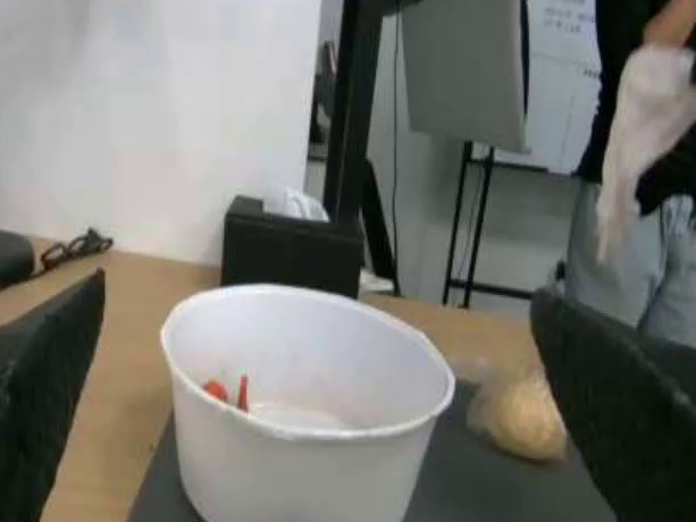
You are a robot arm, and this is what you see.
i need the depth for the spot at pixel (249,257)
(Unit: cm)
77.9
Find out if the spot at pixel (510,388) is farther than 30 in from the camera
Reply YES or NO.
NO.
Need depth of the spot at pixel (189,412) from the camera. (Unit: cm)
37.1
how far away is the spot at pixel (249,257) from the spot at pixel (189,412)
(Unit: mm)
418
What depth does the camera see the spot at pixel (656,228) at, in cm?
160.6
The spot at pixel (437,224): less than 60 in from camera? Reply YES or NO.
NO.
